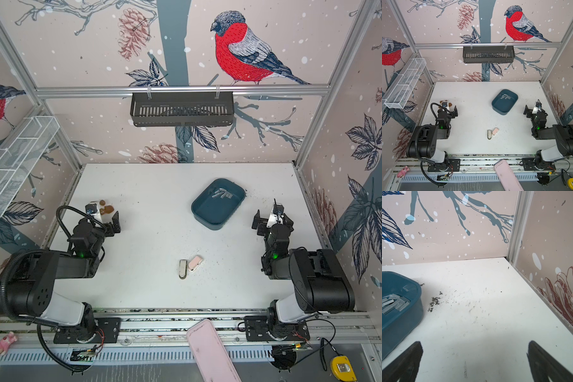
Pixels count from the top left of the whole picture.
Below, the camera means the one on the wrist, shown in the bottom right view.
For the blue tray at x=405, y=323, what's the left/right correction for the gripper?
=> Left 116 millimeters.
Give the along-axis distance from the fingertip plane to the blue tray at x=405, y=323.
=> Approx. 75 millimeters.
